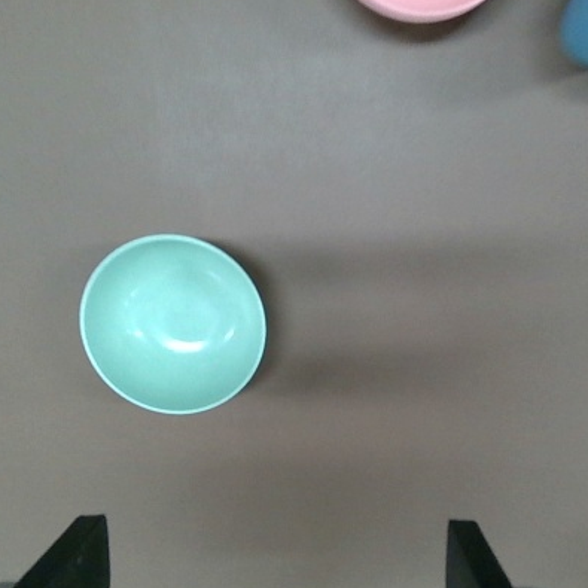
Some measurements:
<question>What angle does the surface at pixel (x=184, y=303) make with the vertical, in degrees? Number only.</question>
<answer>85</answer>
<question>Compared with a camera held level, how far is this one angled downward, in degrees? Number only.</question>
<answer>77</answer>
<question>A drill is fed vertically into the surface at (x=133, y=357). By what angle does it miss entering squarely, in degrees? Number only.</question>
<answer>49</answer>
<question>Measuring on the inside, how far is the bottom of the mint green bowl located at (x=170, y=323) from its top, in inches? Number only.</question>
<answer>1.6</answer>
